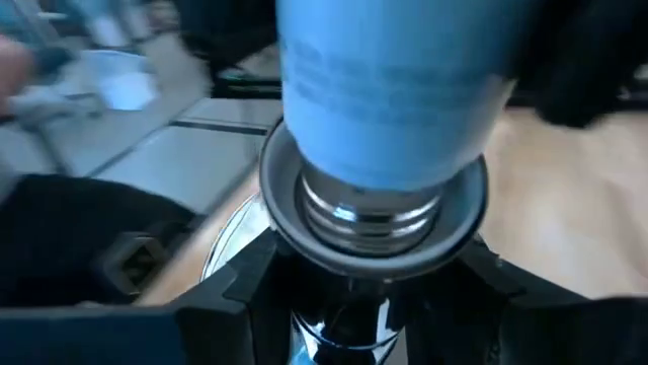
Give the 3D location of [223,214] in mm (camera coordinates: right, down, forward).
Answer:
(-133, 43, 438)

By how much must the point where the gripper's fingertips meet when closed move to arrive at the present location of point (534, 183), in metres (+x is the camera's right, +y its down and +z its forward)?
(0.237, -0.018, 0.272)

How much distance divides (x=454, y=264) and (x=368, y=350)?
1.42 inches

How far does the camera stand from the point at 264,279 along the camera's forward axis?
66 millimetres

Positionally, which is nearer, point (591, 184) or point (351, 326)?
point (351, 326)

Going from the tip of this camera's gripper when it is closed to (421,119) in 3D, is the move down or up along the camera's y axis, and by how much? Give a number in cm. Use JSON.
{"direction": "up", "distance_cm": 2.8}

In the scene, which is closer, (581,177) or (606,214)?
(606,214)

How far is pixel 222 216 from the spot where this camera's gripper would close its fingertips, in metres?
0.356

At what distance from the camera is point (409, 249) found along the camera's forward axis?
7.0cm

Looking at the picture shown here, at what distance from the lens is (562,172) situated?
387 mm

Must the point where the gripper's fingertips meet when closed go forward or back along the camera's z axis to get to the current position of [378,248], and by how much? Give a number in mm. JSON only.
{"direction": "back", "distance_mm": 40}

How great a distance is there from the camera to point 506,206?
358mm

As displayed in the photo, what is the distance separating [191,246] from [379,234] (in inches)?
14.59

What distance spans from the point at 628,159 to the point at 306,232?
48.2cm

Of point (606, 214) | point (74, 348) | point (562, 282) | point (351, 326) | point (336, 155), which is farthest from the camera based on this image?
point (606, 214)

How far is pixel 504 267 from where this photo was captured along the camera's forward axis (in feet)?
0.230

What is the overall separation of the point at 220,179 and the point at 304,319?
1815mm

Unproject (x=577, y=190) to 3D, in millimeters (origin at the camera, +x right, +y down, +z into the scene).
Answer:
(281, 9, 358)

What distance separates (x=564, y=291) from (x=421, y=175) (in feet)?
0.117

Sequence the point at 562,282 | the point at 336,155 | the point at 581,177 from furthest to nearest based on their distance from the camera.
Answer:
the point at 581,177 → the point at 562,282 → the point at 336,155

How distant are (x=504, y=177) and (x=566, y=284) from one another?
6.14 inches

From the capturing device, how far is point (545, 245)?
306mm

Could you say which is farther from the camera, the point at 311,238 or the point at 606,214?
the point at 606,214

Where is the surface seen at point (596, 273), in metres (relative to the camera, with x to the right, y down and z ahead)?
(0.233, 0.077, 0.275)

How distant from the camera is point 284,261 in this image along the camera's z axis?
0.080 m

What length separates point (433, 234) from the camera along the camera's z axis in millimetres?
71

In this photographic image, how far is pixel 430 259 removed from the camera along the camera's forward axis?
0.223ft
